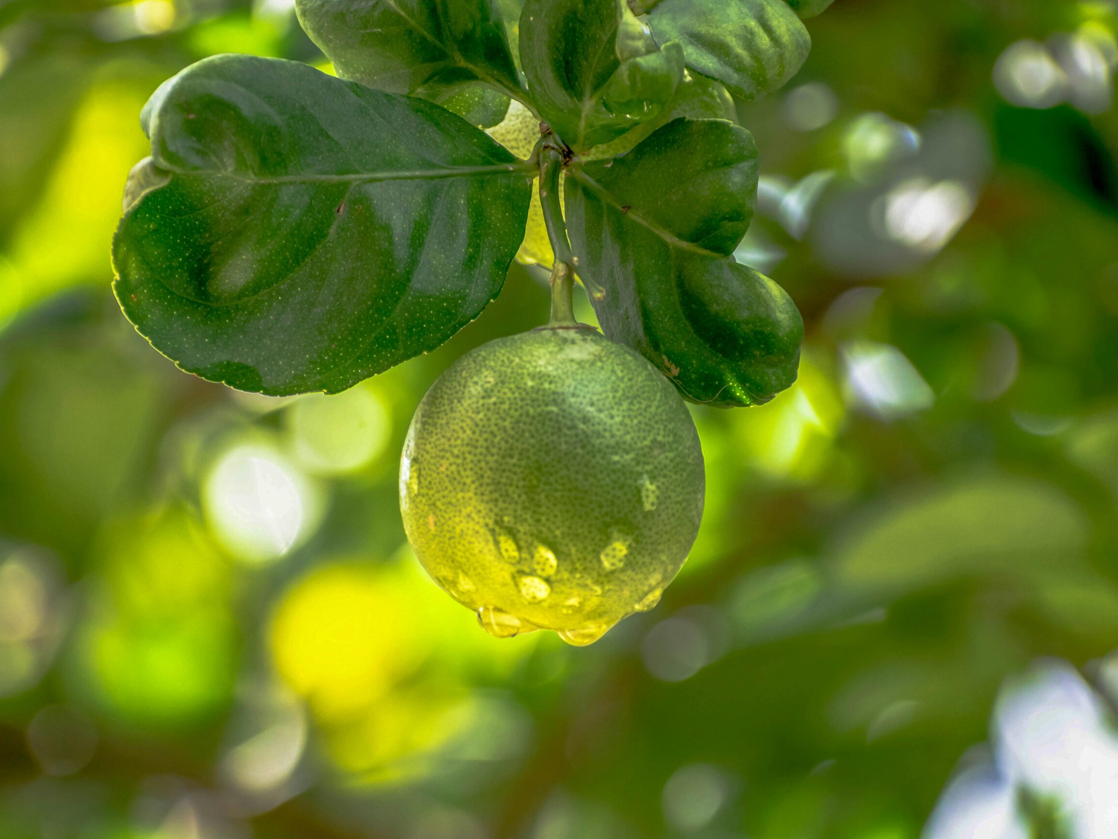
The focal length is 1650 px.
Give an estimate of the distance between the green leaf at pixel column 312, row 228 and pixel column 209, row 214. 16 millimeters
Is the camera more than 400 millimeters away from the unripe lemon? no
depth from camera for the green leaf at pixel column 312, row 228 263 millimeters
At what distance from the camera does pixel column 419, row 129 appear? 270 millimeters
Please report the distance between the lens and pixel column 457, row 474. 270 millimeters
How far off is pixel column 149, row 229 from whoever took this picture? 255 millimeters
